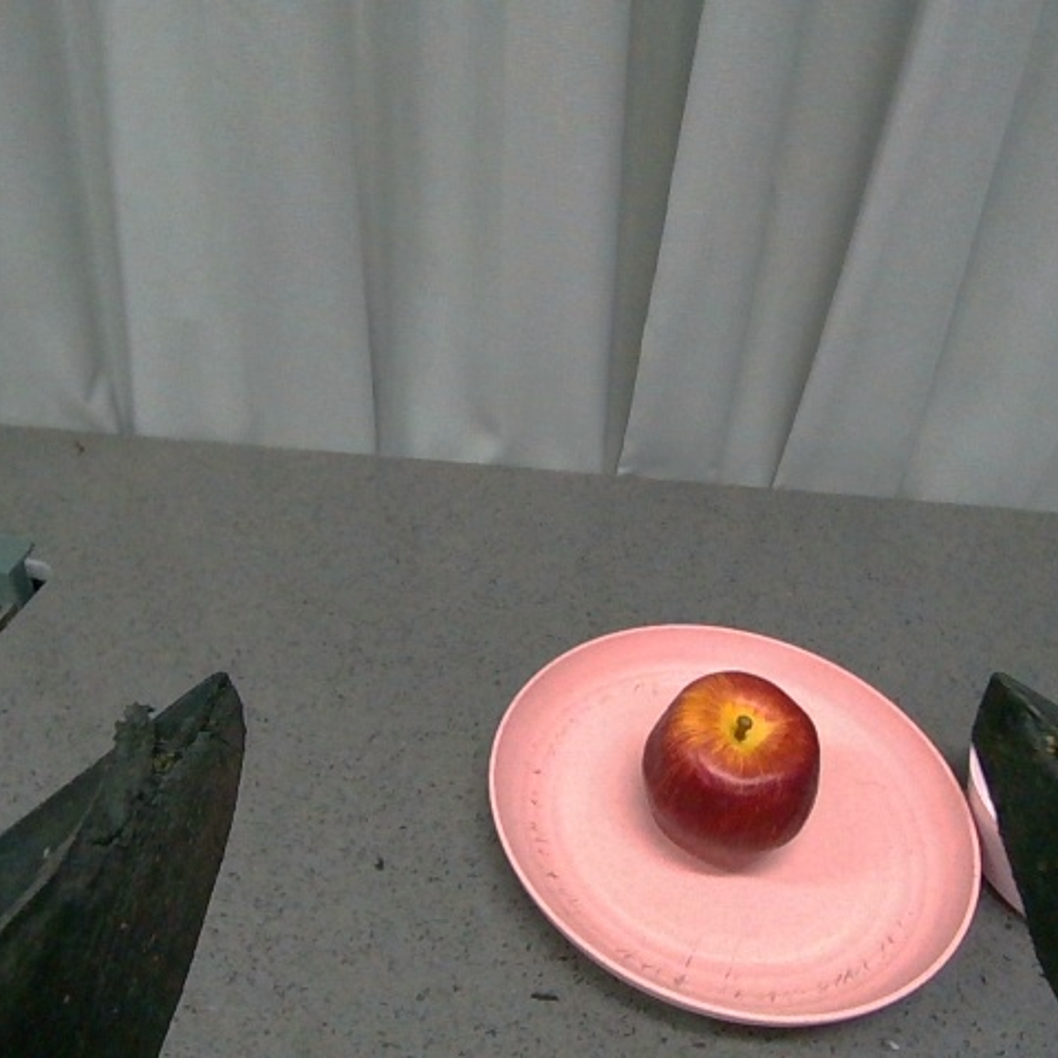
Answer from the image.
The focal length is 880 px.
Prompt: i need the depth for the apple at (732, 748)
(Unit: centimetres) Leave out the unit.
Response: 37.9

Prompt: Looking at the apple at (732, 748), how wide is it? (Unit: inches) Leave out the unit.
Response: 2.9

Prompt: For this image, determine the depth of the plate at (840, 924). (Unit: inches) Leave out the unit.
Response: 15.3

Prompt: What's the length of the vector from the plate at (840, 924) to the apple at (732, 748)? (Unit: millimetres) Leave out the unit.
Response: 95

